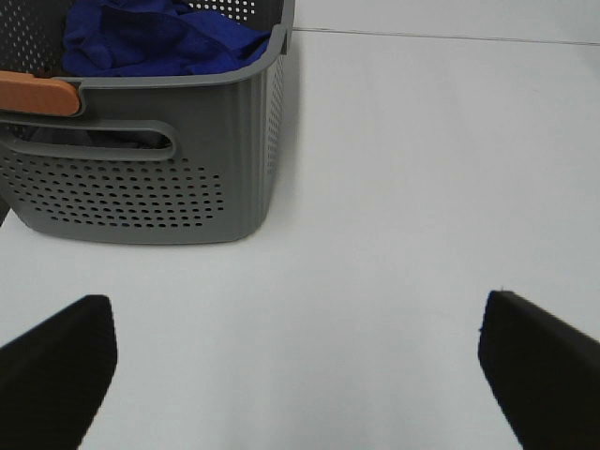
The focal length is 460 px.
The sideways and vertical offset from the gripper's axis to the orange grip is 15.4 centimetres left and 3.3 centimetres up.
To line up with the grey perforated basket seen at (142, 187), the gripper must shift left.
Looking down the gripper's axis, the fingertips are behind the grey perforated basket by 24.1 centimetres.
The along-axis distance from the fingertips to the orange grip works out to 18.7 centimetres.
